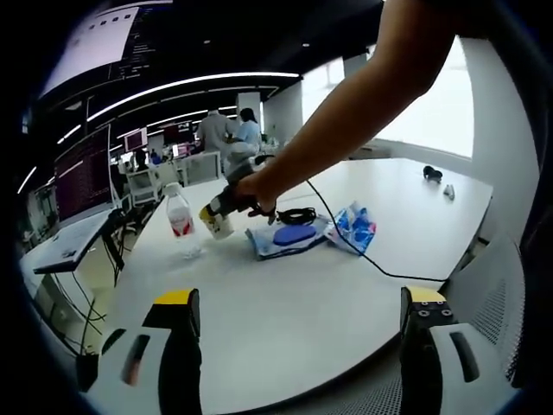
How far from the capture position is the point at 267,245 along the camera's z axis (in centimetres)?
41.7

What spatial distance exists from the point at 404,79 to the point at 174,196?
46.7 centimetres

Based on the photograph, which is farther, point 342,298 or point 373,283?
point 373,283

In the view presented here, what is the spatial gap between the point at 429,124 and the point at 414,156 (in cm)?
56.5

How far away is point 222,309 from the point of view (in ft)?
0.84

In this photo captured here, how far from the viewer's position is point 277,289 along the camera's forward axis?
300mm

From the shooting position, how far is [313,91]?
3.78 meters

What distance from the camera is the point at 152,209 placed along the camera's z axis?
227.8 centimetres

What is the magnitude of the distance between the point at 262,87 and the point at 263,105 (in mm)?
1543

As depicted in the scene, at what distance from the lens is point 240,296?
28.4 cm

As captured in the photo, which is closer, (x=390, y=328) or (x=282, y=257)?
(x=390, y=328)

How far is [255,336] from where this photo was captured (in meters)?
0.21

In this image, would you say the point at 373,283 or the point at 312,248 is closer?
the point at 373,283

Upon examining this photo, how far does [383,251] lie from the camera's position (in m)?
0.37

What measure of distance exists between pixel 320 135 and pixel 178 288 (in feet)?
1.23

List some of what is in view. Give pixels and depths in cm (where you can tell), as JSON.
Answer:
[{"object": "bottle", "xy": [181, 224], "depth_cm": 34.1}, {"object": "thin cable", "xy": [363, 255]}, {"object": "coiled black cable", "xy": [298, 214]}, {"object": "blue patterned packet", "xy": [352, 226], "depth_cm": 41.4}]

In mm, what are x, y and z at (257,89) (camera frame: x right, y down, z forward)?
(-1220, -4164, 5045)

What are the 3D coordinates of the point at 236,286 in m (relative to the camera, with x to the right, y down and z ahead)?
(-0.106, 0.133, 0.305)
